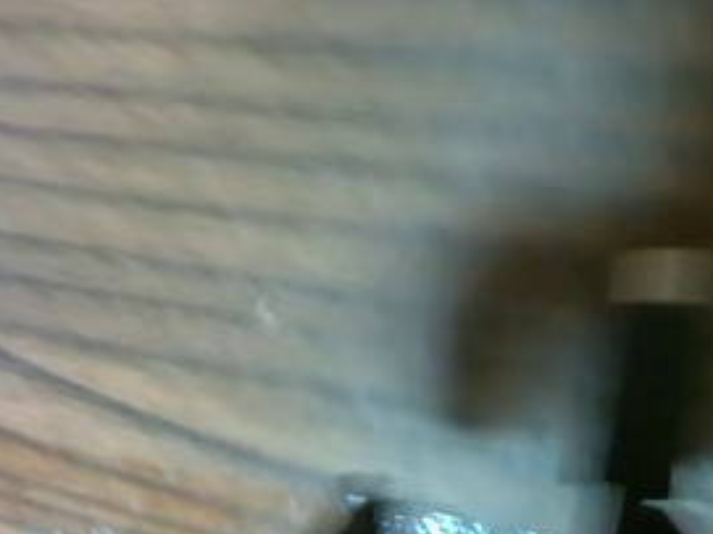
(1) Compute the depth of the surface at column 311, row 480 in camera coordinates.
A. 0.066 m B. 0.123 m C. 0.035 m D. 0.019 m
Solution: B. 0.123 m
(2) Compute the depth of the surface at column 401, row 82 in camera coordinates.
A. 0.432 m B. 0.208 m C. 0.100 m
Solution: C. 0.100 m
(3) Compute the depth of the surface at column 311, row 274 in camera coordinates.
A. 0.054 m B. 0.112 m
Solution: B. 0.112 m
